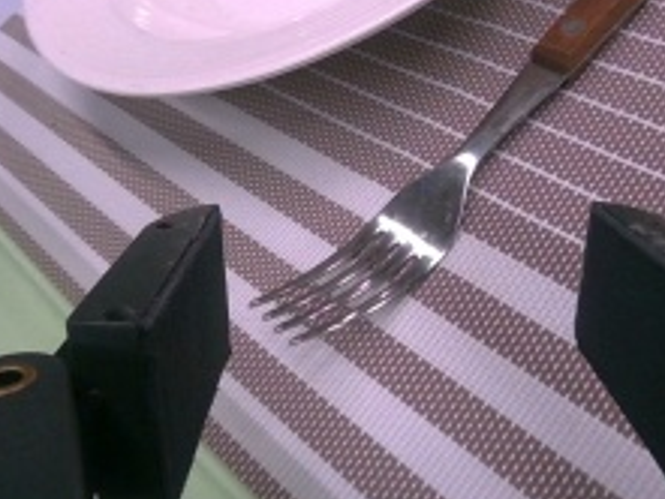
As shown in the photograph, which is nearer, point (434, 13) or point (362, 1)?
point (362, 1)

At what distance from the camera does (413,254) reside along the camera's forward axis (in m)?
0.175

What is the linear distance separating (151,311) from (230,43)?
14.6 cm

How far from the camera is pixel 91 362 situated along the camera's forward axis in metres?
0.074

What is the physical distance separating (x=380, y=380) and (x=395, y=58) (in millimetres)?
108

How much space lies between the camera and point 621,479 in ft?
0.428

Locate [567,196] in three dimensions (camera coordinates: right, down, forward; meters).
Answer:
(0.061, -0.014, 0.167)

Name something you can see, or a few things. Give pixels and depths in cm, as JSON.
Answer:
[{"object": "fork", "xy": [428, 214], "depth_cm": 17.8}]

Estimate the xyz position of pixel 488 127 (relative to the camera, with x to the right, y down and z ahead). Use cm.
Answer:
(4.4, -3.4, 18.1)

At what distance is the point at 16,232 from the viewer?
0.239 metres

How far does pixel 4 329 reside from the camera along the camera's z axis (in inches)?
8.36

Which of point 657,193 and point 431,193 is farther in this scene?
point 431,193

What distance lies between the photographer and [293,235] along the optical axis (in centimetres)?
19.3

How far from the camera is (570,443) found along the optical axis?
0.138m

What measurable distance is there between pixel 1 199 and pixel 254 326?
0.428 ft

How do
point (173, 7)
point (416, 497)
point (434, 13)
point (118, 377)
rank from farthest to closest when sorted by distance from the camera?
point (173, 7), point (434, 13), point (416, 497), point (118, 377)

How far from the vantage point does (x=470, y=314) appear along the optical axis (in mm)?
161

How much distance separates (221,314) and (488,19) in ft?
0.488
